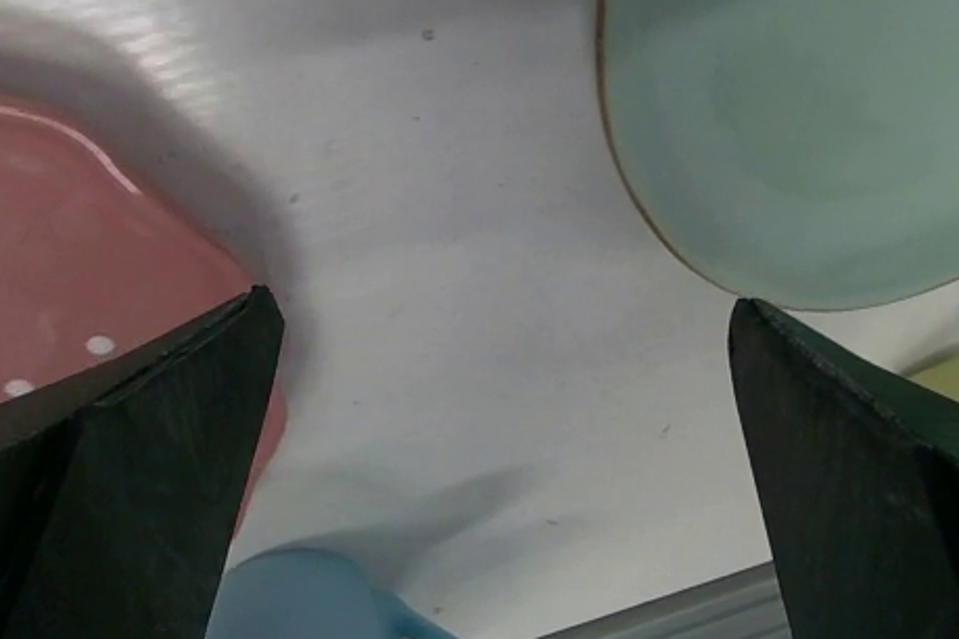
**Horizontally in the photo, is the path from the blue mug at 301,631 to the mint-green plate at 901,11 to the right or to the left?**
right

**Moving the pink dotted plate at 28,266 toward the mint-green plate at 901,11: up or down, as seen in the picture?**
up

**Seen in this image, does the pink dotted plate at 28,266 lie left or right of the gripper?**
left

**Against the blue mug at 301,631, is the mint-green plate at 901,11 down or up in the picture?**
up

